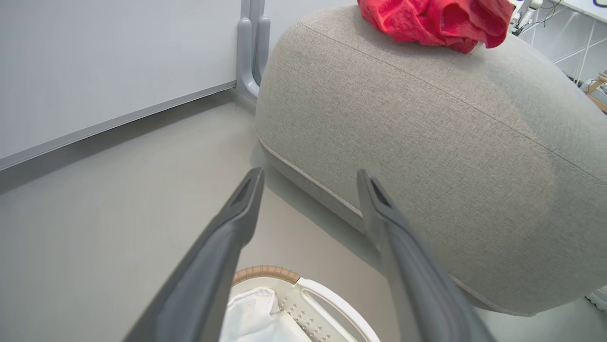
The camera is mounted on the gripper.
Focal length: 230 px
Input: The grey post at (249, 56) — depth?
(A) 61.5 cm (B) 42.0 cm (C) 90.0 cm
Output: (A) 61.5 cm
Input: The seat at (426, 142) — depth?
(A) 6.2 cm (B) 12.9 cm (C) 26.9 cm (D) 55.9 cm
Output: (C) 26.9 cm
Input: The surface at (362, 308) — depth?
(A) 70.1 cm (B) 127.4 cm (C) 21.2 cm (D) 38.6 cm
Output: (D) 38.6 cm
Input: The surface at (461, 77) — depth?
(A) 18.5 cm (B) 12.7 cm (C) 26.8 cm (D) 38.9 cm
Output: (C) 26.8 cm
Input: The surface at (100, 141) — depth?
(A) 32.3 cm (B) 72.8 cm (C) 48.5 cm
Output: (C) 48.5 cm
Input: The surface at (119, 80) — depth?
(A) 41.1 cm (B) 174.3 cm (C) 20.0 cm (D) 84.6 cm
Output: (A) 41.1 cm
